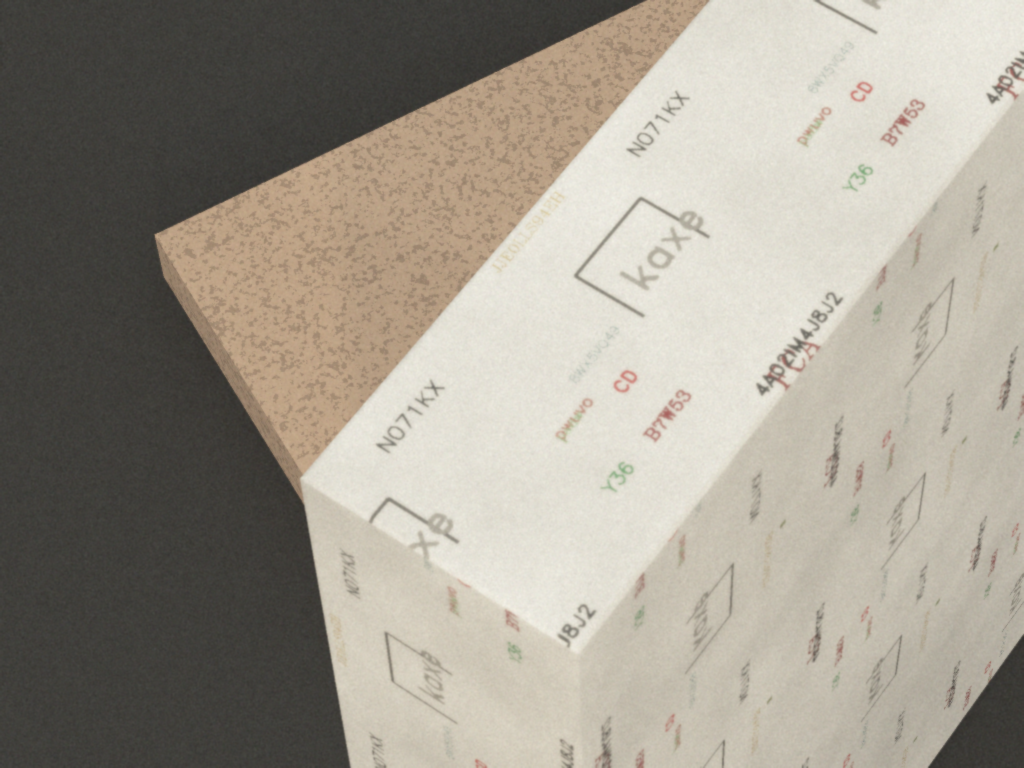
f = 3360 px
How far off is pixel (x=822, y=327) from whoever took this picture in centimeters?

56.7

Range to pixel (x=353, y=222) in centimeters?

91.9

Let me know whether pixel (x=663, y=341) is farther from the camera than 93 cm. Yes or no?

no

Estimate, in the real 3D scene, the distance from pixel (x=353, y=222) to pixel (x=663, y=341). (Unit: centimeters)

36.2

